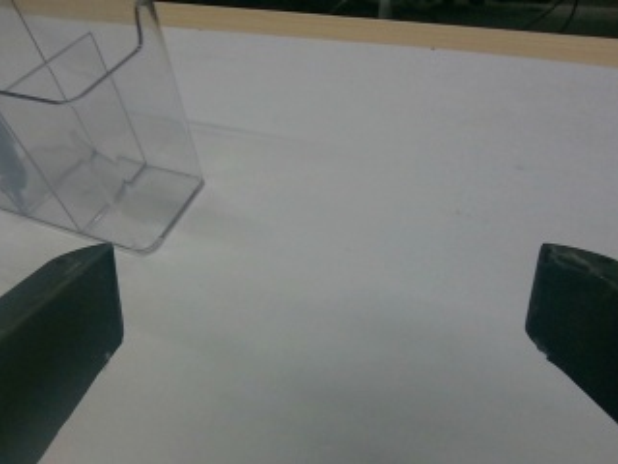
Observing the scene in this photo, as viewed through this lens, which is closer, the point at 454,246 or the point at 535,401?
the point at 535,401

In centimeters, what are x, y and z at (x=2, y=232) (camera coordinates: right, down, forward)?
(-16.8, 0.1, 21.9)

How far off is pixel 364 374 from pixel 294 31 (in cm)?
33.9

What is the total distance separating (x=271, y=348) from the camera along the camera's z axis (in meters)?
0.17

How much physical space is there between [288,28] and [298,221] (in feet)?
0.88

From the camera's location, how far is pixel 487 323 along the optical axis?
17.7 centimetres

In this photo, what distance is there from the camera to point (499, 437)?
0.487 feet

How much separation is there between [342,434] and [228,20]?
410 millimetres

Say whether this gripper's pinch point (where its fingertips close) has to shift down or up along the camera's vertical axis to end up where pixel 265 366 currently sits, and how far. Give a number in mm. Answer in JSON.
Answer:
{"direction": "down", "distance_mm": 47}

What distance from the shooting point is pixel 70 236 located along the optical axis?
8.53 inches

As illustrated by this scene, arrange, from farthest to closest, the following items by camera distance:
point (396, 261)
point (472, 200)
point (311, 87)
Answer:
1. point (311, 87)
2. point (472, 200)
3. point (396, 261)

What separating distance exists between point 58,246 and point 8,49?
9.9 centimetres

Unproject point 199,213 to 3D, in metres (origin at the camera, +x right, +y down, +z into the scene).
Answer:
(-0.059, -0.010, 0.222)

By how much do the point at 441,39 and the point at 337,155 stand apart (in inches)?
7.84

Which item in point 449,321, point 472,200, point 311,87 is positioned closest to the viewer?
point 449,321

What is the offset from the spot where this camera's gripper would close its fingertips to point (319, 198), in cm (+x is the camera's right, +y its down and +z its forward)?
(0.4, -2.4, 11.4)

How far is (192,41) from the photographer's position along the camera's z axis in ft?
1.17

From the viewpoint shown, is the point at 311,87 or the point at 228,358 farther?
the point at 311,87

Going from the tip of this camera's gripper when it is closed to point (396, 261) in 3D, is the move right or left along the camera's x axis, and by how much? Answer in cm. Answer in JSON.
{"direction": "right", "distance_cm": 3.9}

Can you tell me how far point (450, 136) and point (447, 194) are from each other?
0.166 feet

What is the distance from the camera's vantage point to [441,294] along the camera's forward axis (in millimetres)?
186

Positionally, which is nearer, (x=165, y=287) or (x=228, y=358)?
(x=228, y=358)

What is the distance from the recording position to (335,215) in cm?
21.8

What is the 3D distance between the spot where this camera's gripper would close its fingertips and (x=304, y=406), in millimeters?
73

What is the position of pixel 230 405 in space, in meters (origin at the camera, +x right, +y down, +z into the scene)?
(-0.030, 0.066, 0.157)

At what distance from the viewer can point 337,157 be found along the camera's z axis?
0.25m

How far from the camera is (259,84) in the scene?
306 mm
